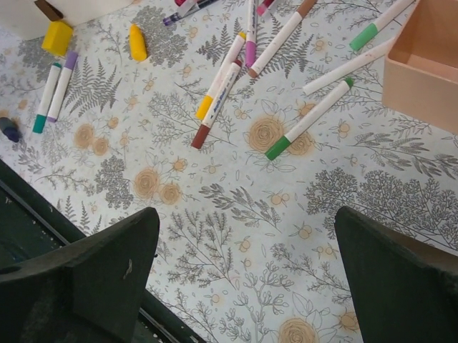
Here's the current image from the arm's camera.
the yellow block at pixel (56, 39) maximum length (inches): 2.1
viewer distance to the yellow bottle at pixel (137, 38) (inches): 17.6
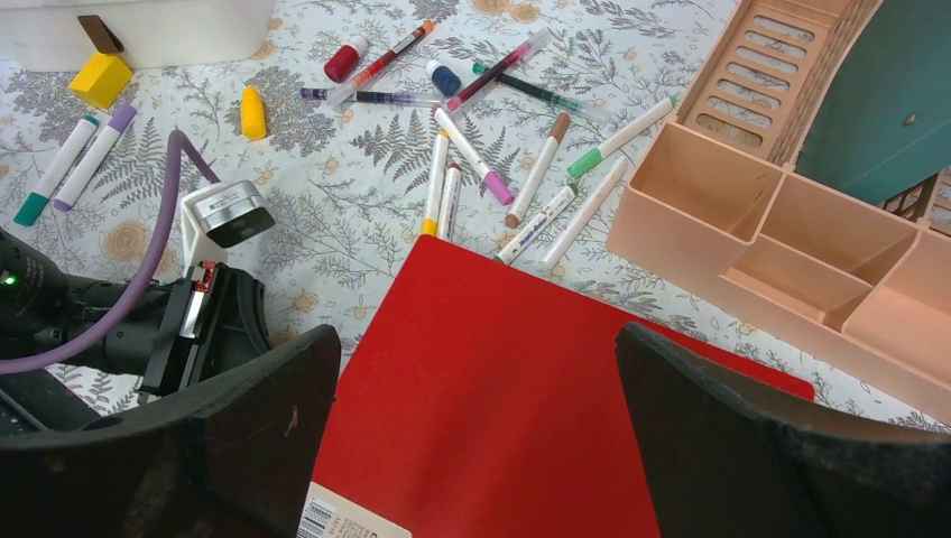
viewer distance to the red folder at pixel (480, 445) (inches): 12.2
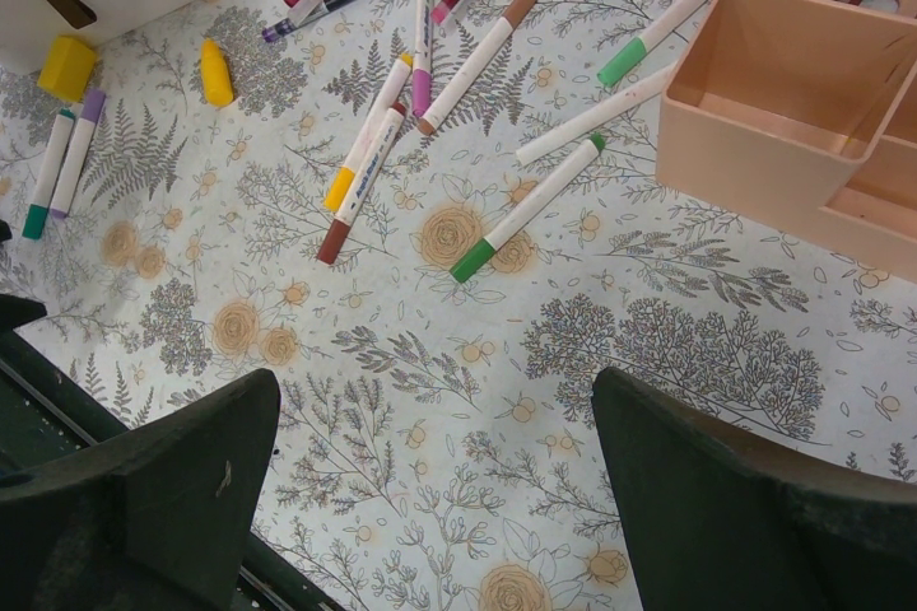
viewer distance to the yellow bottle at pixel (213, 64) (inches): 17.3
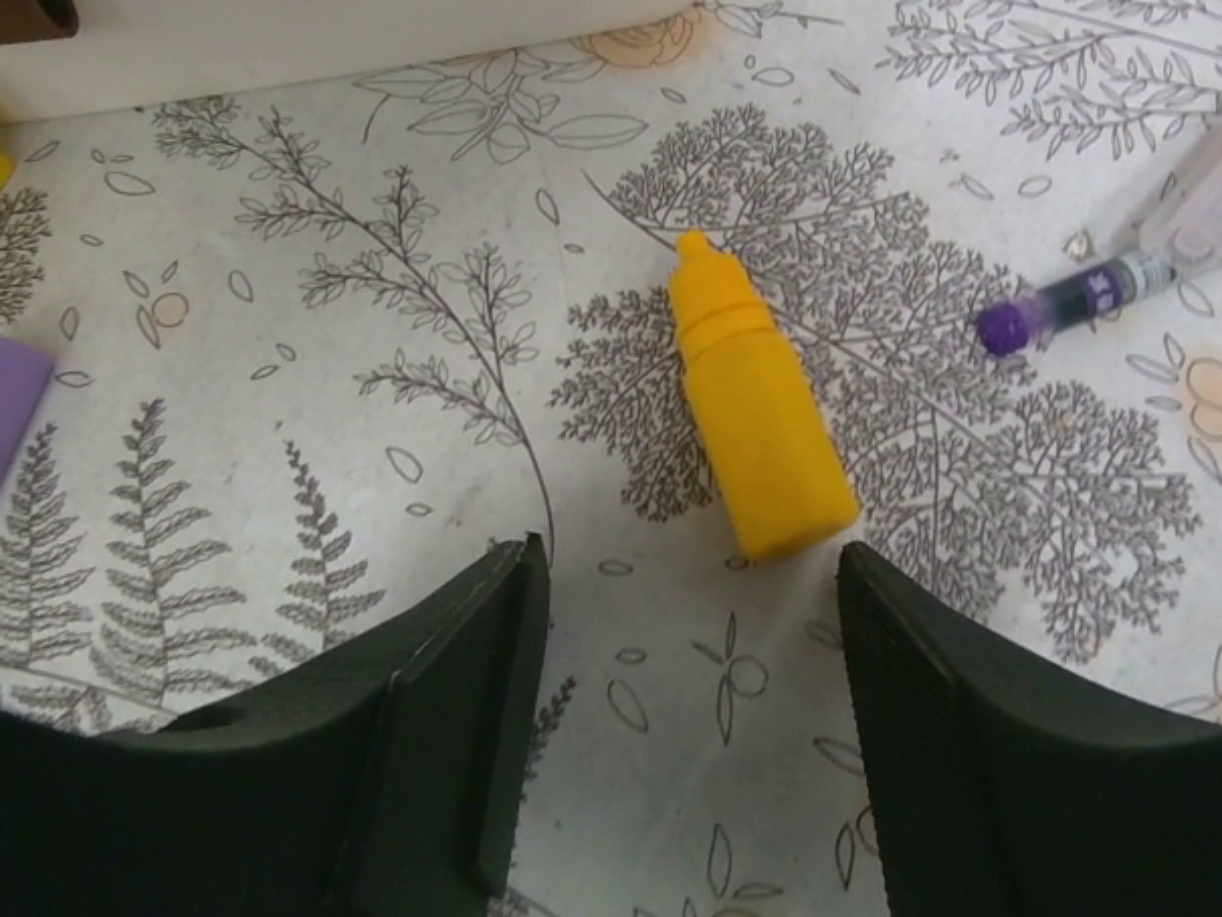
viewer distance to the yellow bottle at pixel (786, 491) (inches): 5.6
